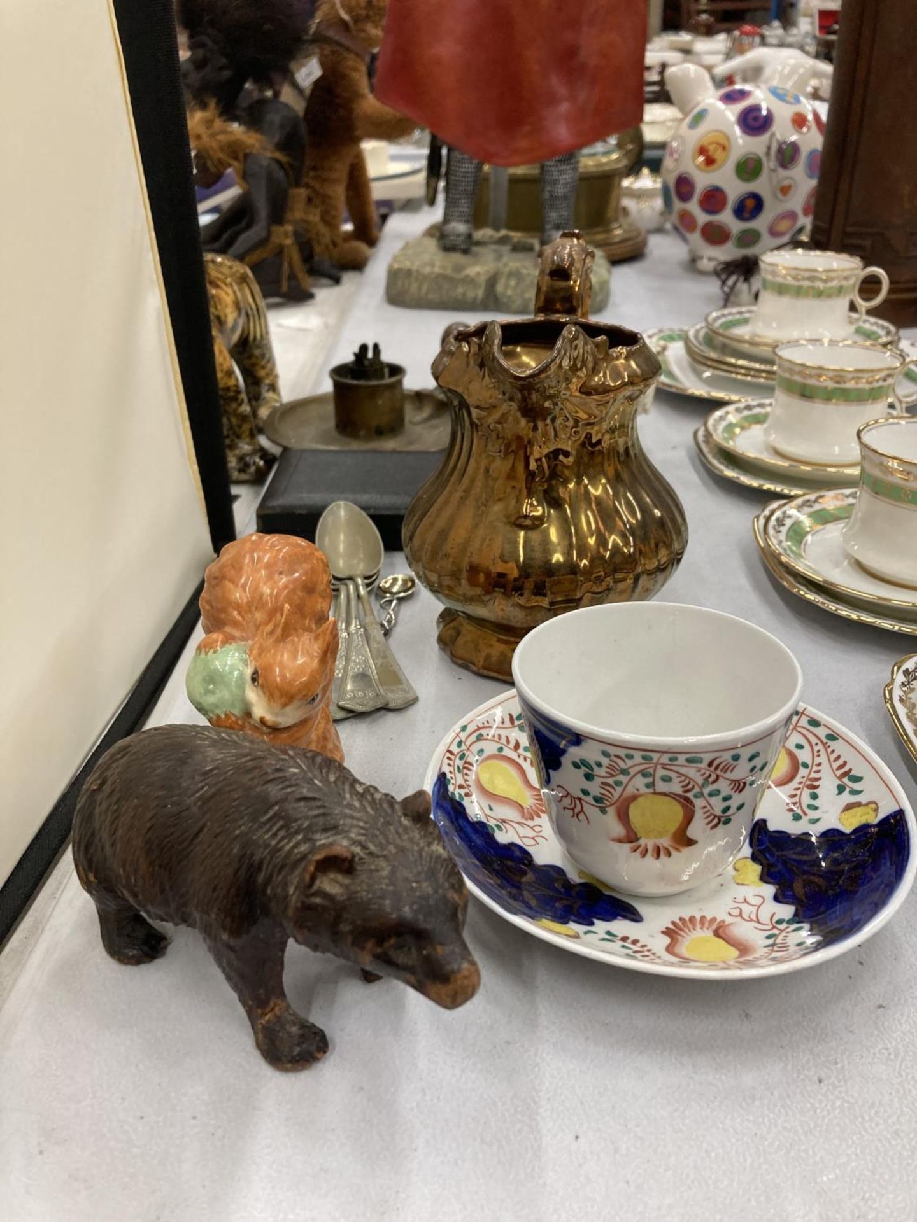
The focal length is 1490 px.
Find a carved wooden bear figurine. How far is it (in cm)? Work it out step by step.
Pixel: (268, 872)
Edges: (81, 799), (477, 968)
Span in pixels = √((477 - 81)² + (968 - 799)²) = 431 px
Real span ≈ 11.9 cm
Depth = focal length · real span / span in pixels = 1490 · 11.9 / 431 = 41.1 cm
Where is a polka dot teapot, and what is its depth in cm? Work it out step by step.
Pixel: (739, 164)
Edges: (736, 61), (741, 254)
Span in pixels = √((741 - 736)² + (254 - 61)²) = 193 px
Real span ≈ 13.6 cm
Depth = focal length · real span / span in pixels = 1490 · 13.6 / 193 = 105.0 cm
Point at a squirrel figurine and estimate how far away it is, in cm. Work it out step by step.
Pixel: (269, 643)
Edges: (257, 533), (276, 743)
Span in pixels = √((276 - 257)² + (743 - 533)²) = 211 px
Real span ≈ 7.0 cm
Depth = focal length · real span / span in pixels = 1490 · 7.0 / 211 = 49.4 cm
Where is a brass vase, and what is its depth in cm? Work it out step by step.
Pixel: (542, 474)
Edges: (505, 676), (579, 236)
Span in pixels = √((579 - 505)² + (676 - 236)²) = 446 px
Real span ≈ 16.2 cm
Depth = focal length · real span / span in pixels = 1490 · 16.2 / 446 = 54.1 cm
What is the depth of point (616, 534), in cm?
54.5
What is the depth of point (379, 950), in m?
0.394
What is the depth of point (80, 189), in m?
0.516
